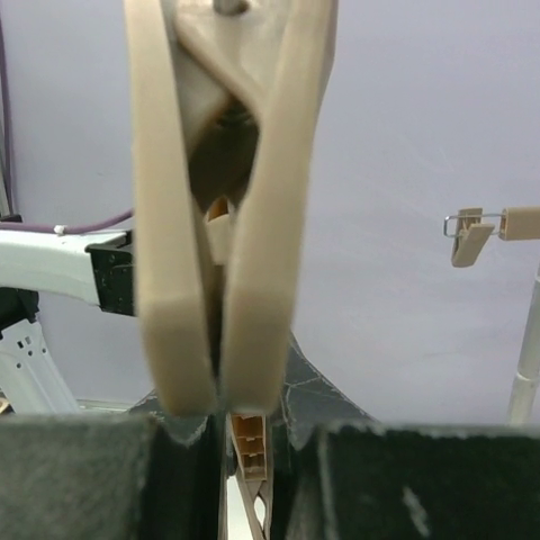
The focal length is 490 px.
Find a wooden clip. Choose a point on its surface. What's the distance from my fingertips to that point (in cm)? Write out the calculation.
Where the fingertips would meet: at (248, 326), depth: about 15.0 cm
Wooden clip: at (473, 233), depth: about 45.8 cm
Forward = object depth - fingertip depth = 45.8 - 15.0 = 30.8 cm
Right of the fingertips: about 20.8 cm
Down from the fingertips: about -5.3 cm
Straight-line distance = sqrt(forward^2 + right^2 + down^2) = sqrt(30.8^2 + 20.8^2 + (-5.3)^2) = 37.5 cm
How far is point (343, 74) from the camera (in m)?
0.663
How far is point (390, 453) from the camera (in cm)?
3.3
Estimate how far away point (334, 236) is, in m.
0.749
